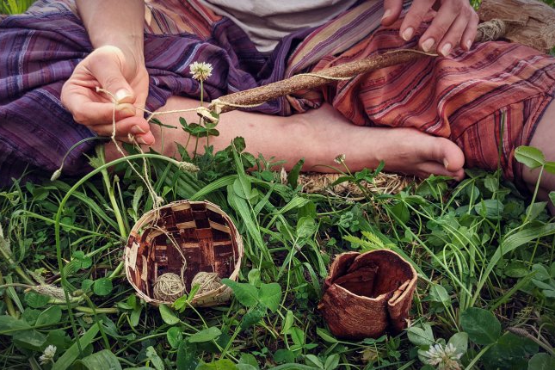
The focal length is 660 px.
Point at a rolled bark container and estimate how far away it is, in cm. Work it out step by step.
Location: (367, 294)
Edges: (327, 323), (410, 264)
Apparent span = sqrt((410 - 327)^2 + (323 - 264)^2) = 102 px
Real span: about 9.9 cm
Distance = focal length * real span / apparent span = 660 * 9.9 / 102 = 64.1 cm
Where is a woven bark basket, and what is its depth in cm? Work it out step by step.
Location: (194, 246)
Edges: (125, 255), (242, 243)
Apparent span = sqrt((242 - 125)^2 + (255 - 243)^2) = 118 px
Real span: about 13.2 cm
Distance = focal length * real span / apparent span = 660 * 13.2 / 118 = 73.8 cm
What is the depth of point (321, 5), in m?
0.917
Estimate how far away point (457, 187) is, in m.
0.819
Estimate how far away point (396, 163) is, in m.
0.848
